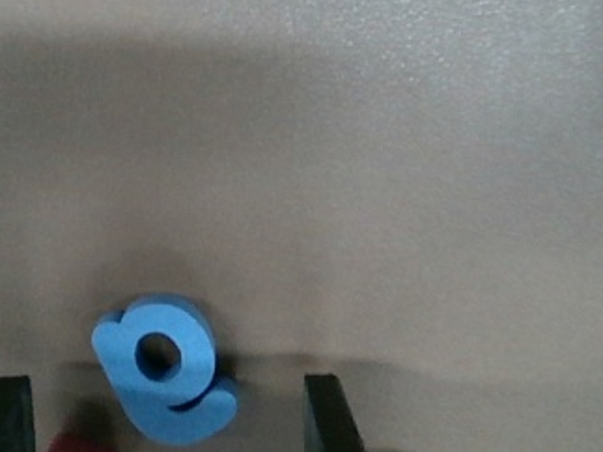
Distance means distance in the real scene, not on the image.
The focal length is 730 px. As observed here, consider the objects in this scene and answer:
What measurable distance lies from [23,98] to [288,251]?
6.6 centimetres

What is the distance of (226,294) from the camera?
16.1 cm

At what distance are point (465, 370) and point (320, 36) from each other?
0.080 meters

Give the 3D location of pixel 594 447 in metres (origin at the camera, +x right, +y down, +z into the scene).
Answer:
(0.065, 0.049, 0.177)

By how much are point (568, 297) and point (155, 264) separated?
90 mm

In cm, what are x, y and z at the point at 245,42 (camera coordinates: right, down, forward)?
(-1.2, -3.8, 14.8)

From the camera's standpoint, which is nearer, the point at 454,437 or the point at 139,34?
the point at 139,34

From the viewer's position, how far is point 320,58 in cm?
15.0

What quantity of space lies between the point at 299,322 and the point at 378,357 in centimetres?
1.9

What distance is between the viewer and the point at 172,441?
0.161 m

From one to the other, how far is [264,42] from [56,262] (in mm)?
66

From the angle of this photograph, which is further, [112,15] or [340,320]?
[340,320]

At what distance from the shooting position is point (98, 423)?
0.544 feet

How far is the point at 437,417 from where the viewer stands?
0.564 ft

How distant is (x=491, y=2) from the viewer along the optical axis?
150mm

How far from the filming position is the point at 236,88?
0.150 metres

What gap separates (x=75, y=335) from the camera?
16.0cm

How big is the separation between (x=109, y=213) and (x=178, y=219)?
0.015 m

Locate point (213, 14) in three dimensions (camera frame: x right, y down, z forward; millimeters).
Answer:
(-18, -44, 146)

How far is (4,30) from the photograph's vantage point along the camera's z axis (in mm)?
143
